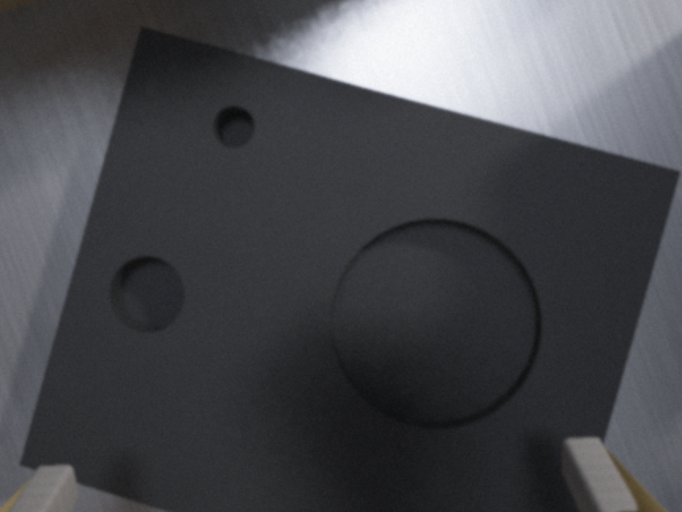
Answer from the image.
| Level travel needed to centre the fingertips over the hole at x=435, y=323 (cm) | 2.9 |
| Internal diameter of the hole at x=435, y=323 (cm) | 4.4 |
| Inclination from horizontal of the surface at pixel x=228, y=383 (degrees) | 0 |
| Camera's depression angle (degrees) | 85 |
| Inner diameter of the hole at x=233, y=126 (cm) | 0.9 |
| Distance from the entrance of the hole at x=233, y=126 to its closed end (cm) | 0.8 |
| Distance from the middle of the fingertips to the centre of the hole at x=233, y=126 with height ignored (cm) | 6.5 |
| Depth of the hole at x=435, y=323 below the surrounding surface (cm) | 0.5 |
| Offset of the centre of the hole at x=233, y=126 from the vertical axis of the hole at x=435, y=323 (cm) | 6.0 |
